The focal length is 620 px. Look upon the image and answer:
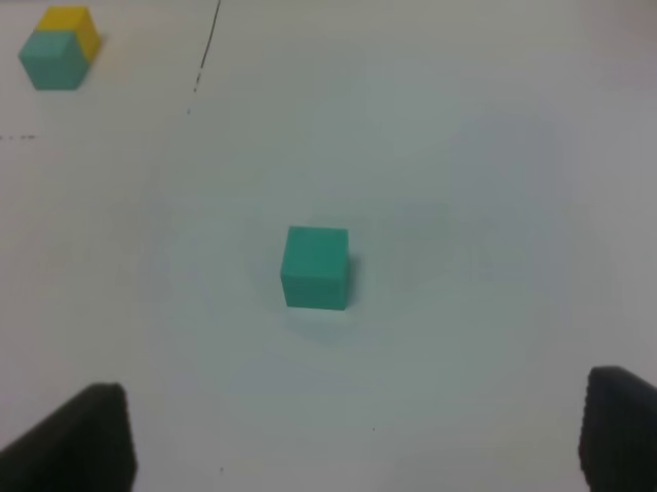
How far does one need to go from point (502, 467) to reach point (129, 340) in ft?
0.677

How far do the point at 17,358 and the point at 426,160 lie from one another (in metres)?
0.279

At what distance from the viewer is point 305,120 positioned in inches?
18.15

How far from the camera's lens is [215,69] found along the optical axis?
0.502 m

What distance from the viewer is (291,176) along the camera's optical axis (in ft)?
1.397

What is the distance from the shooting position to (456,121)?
45.5 cm

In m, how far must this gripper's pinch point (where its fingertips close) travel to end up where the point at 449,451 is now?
0.206

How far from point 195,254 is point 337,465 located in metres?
0.157

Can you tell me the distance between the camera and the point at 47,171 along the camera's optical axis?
0.434 metres

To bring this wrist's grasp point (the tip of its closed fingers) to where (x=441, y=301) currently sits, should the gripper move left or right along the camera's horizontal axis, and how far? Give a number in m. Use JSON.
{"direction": "right", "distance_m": 0.061}

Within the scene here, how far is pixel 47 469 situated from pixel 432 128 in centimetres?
39.7

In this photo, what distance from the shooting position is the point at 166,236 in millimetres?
396

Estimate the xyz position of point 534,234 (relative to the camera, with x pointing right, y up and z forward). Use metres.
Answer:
(0.126, 0.008, 0.388)

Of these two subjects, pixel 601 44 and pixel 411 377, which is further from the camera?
pixel 601 44

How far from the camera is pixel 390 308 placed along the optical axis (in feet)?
1.174

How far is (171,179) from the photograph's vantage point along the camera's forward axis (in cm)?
42.7

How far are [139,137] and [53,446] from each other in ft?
1.280

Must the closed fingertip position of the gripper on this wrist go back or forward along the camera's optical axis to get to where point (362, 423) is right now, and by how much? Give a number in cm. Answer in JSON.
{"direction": "forward", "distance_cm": 19.6}

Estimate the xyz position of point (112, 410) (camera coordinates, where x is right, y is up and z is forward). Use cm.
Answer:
(-3.8, -2.9, 11.0)

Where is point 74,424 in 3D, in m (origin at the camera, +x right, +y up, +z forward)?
(-0.040, -0.028, 0.098)

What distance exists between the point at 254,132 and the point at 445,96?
0.146m

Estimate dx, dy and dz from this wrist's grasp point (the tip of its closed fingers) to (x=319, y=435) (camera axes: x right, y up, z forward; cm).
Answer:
(-0.8, -6.4, 19.3)

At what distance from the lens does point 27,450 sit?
91 mm
